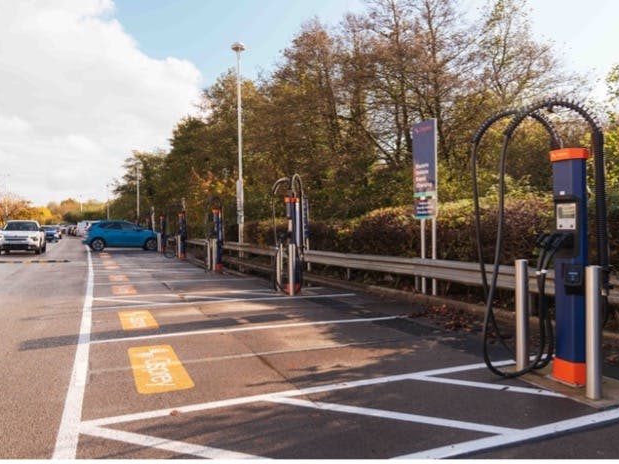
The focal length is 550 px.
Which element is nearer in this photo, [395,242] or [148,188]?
[395,242]

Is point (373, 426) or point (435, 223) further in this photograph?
point (435, 223)

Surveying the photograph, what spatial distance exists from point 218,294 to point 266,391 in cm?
688

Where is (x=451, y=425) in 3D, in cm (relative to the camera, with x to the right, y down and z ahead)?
(103, 140, 397)

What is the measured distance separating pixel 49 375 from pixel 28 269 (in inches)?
566

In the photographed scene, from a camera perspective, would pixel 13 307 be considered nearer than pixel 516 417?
No

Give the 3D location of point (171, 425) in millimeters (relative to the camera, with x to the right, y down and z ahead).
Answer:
(-1010, 1416, 4025)

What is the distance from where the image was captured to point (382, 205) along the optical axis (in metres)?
17.1

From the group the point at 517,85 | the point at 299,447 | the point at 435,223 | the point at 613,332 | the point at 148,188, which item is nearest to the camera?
the point at 299,447

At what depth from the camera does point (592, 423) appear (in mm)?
3947

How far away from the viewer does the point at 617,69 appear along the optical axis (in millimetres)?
14813

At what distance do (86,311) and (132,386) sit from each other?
486 cm

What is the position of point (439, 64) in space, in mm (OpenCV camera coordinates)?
(3862, -4976, 16321)

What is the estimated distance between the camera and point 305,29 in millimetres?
20610

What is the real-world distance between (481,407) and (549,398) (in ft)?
2.10

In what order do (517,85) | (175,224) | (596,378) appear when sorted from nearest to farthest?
(596,378) → (517,85) → (175,224)

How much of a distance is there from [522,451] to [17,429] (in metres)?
3.48

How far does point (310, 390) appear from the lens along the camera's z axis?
4.82 m

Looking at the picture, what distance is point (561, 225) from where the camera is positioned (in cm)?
487

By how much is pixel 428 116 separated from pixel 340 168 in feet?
11.1

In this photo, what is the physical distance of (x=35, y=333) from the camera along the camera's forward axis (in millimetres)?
7444

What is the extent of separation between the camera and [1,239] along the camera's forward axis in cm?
2653

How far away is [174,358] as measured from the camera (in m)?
6.06
